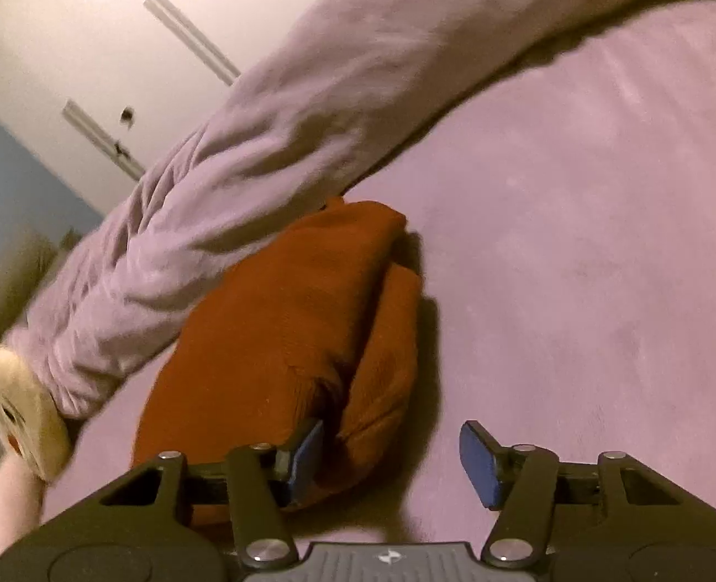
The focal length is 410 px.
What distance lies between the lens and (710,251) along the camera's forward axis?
0.13 metres

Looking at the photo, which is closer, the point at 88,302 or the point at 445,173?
the point at 445,173

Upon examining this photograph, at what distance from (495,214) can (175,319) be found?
414 mm

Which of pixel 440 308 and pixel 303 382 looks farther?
pixel 440 308

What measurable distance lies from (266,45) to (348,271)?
6.812ft

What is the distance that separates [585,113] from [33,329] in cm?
120.4

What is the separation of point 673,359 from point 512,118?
235 mm

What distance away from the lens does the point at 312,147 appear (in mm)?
391

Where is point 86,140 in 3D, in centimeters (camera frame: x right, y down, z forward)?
(-163.6, -93.9, 197.2)

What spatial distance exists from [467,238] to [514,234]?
3.3cm

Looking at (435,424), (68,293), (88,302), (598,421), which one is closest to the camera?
(598,421)

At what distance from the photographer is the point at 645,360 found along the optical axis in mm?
124

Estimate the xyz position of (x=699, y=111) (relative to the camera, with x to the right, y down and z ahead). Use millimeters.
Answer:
(202, -118, 169)

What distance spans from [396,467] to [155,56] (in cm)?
233.8

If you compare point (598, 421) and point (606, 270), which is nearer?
point (598, 421)

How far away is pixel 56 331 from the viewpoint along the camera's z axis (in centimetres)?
80.4

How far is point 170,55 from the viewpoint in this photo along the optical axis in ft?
5.75

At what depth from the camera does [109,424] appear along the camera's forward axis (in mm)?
538

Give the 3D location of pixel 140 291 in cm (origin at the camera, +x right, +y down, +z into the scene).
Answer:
(-28.8, -0.5, 49.4)

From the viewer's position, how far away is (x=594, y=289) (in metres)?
0.16

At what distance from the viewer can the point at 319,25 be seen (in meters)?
0.35

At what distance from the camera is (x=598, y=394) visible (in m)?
0.13

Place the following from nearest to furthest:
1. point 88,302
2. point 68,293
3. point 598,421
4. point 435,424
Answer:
point 598,421 < point 435,424 < point 88,302 < point 68,293
